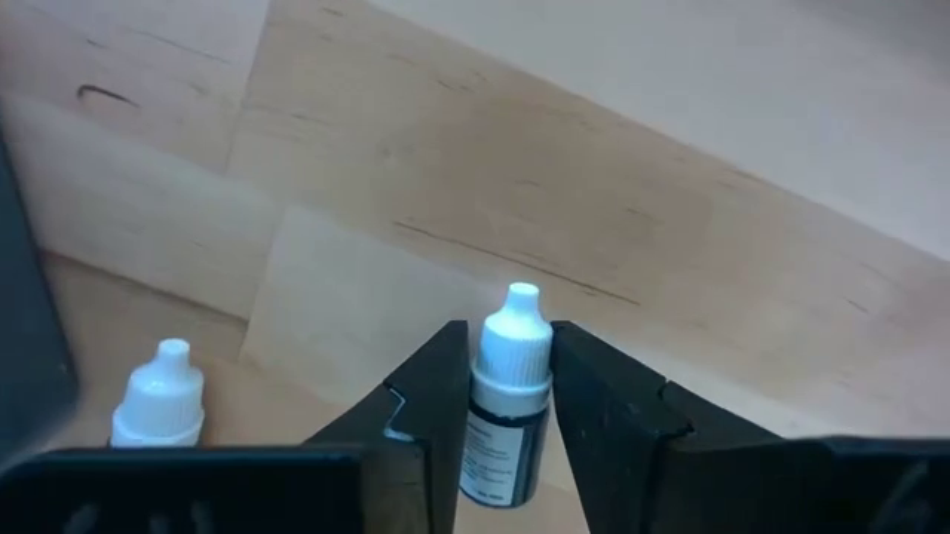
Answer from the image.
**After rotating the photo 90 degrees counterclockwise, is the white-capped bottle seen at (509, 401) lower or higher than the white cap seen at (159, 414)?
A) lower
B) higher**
B

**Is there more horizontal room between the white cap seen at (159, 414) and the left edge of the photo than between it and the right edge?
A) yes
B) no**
B

